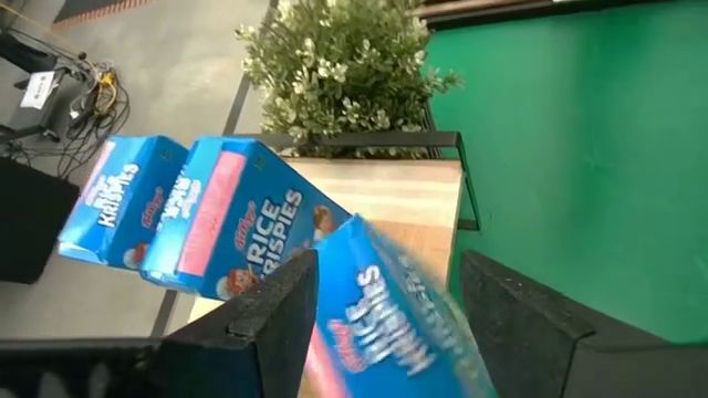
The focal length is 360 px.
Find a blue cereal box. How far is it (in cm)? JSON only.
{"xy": [106, 236], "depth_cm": 17.5}
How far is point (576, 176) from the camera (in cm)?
35.6
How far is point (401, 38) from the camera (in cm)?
26.0
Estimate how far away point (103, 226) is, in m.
0.177
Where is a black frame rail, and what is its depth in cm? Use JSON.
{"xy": [434, 139], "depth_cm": 23.3}
